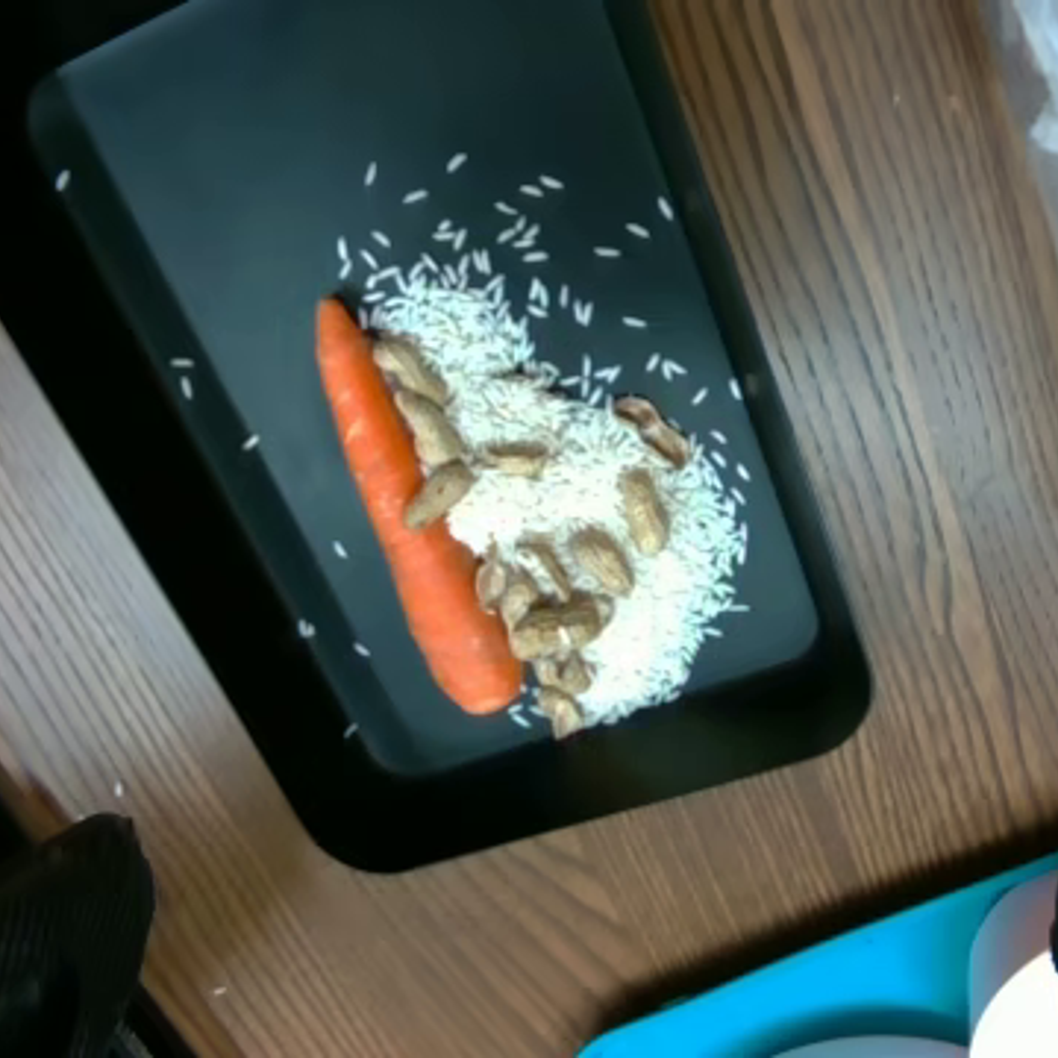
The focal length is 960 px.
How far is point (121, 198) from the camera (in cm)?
27.3
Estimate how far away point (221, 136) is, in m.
0.265
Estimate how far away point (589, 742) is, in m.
0.325
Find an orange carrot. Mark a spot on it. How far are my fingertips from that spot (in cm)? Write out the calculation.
Where the fingertips would meet: pixel (598, 871), depth ≈ 9.5 cm
Orange carrot: pixel (462, 636), depth ≈ 28.6 cm
Forward = object depth - fingertip depth = 28.6 - 9.5 = 19.1 cm
Right of the fingertips ≈ -4.3 cm
Down from the fingertips ≈ -0.3 cm
Total distance = √(forward² + right² + down²) = √(19.1² + (-4.3)² + (-0.3)²) = 19.6 cm
